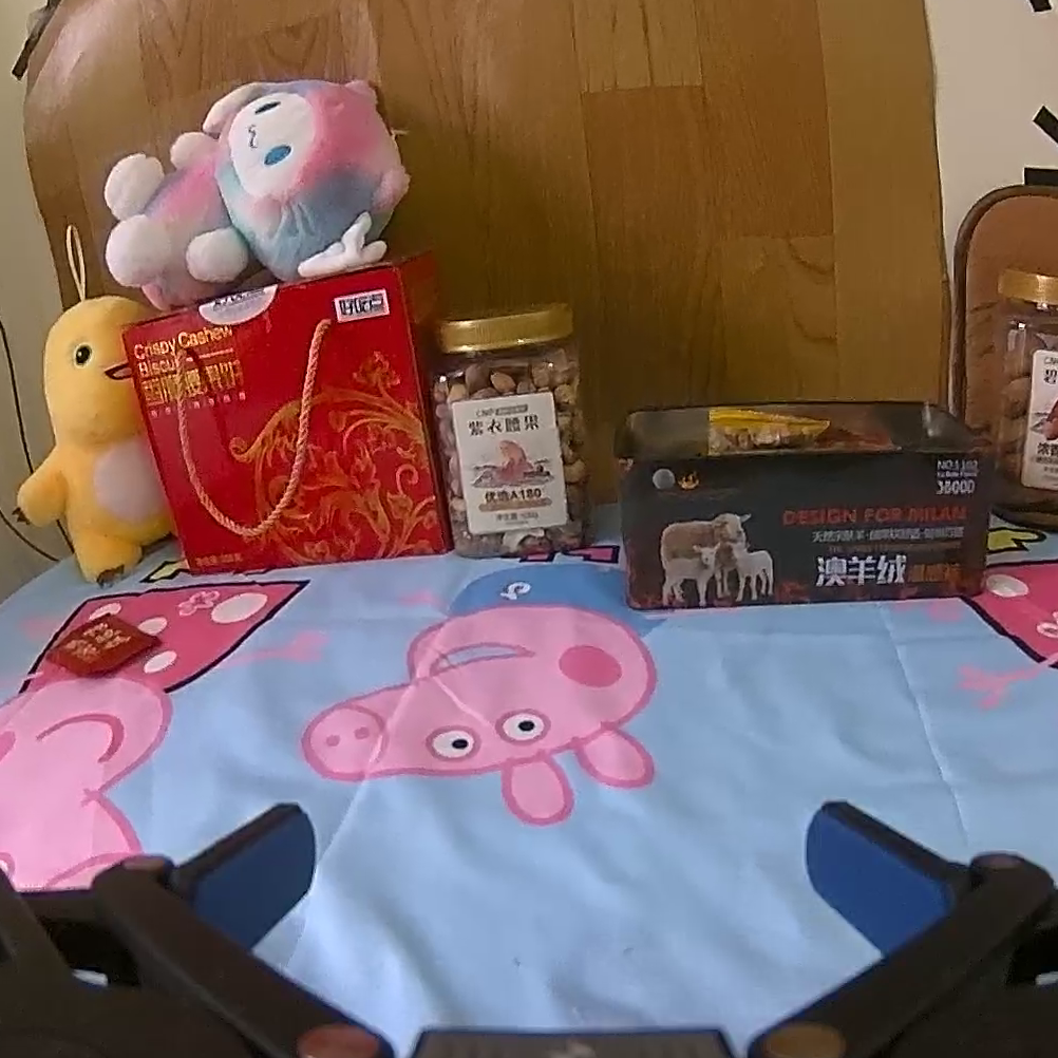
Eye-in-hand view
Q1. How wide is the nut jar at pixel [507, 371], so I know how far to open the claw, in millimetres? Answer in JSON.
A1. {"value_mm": 90}

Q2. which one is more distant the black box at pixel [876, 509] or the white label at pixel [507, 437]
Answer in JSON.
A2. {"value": "white label"}

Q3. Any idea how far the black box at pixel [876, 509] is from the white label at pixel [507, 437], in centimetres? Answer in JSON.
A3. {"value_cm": 22.0}

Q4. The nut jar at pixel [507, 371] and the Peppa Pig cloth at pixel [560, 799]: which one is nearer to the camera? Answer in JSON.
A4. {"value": "Peppa Pig cloth"}

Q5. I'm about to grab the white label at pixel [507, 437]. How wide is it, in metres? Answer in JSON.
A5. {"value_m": 0.062}

